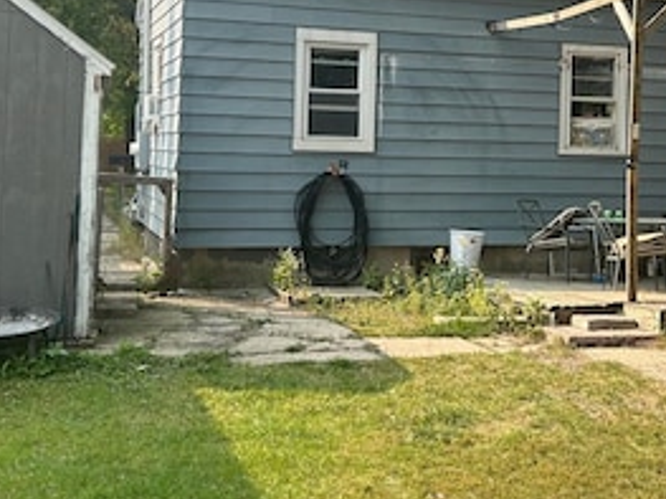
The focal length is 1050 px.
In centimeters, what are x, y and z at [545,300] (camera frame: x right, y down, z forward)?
(182, 44, 901)

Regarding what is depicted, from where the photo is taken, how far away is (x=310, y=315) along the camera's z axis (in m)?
9.23

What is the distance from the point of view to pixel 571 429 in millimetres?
5408

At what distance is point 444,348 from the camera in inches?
304

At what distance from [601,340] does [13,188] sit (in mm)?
4325

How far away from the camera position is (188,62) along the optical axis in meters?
10.6

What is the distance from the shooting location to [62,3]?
26851 millimetres

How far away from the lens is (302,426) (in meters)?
5.49

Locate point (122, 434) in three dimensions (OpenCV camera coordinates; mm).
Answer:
(-982, 868, 5483)

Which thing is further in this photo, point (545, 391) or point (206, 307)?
point (206, 307)

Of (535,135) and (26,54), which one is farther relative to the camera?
(535,135)

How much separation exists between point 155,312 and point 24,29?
282 centimetres

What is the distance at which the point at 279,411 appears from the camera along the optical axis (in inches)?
230

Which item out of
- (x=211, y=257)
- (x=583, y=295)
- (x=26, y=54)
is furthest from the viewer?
(x=211, y=257)

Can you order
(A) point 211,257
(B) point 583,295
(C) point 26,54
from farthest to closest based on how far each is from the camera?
(A) point 211,257 > (B) point 583,295 > (C) point 26,54

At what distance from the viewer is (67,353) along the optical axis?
7439mm

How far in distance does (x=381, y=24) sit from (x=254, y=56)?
53.9 inches

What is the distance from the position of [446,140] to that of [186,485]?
23.7 feet

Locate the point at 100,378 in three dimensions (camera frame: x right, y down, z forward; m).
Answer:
(-1.37, 0.75, 6.87)

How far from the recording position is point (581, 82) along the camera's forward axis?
1166 cm

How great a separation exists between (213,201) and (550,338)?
4104 millimetres

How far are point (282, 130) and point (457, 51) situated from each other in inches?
81.2

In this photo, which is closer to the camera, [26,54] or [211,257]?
[26,54]
